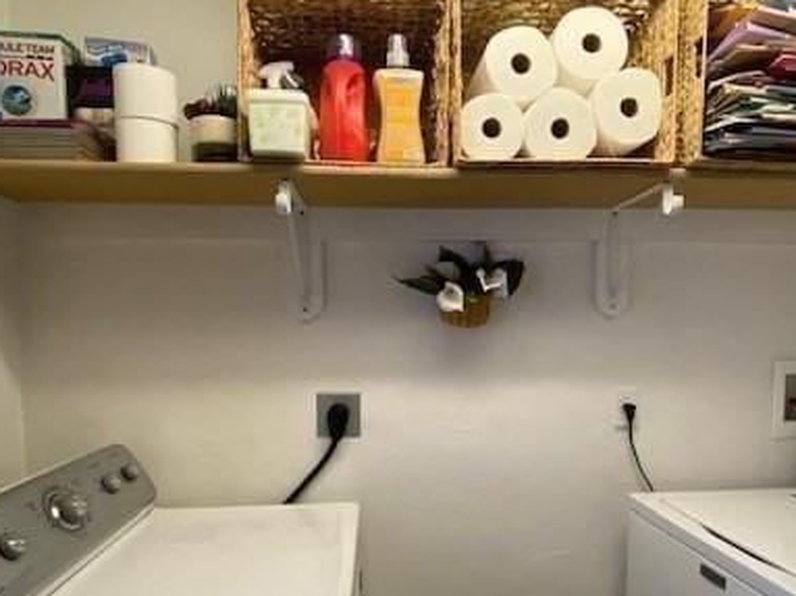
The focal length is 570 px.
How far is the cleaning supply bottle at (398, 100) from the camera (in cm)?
108.8
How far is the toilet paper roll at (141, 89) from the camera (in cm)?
106.8
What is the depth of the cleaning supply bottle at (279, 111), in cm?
99.6
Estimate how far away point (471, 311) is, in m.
1.363
